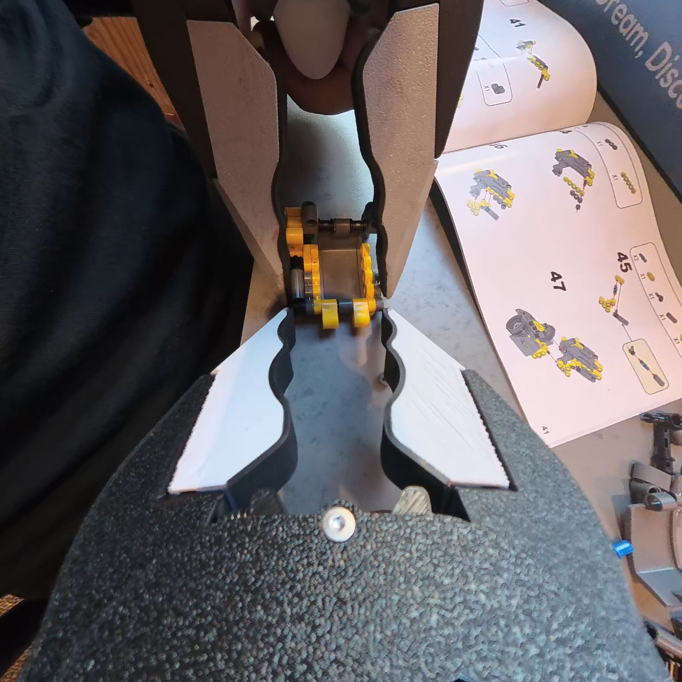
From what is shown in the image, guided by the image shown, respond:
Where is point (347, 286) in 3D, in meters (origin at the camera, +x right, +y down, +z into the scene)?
(0.004, -0.030, 0.159)

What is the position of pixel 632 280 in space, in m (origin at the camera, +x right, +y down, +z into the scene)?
(0.173, -0.036, 0.169)

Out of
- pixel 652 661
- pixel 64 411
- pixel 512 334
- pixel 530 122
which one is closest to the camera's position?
pixel 652 661

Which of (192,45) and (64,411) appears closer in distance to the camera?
(192,45)

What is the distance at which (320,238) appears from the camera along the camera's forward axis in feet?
0.501

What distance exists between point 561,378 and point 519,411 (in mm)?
31

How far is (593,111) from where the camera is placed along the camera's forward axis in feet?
0.661

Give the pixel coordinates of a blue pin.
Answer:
[622,547]

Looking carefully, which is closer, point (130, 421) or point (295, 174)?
point (130, 421)

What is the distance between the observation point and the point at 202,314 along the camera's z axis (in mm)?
154

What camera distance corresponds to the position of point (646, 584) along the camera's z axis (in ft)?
0.426

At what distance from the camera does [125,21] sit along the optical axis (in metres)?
0.563

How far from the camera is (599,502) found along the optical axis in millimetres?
143

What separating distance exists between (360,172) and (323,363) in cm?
12.1

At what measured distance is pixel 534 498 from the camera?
0.196ft

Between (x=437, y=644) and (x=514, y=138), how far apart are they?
25.2 centimetres

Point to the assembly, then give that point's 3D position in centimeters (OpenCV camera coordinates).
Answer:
[339,269], at (-0.1, -4.0, 16.1)

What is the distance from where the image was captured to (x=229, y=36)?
0.279ft

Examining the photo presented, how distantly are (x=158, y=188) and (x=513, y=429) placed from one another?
0.182m
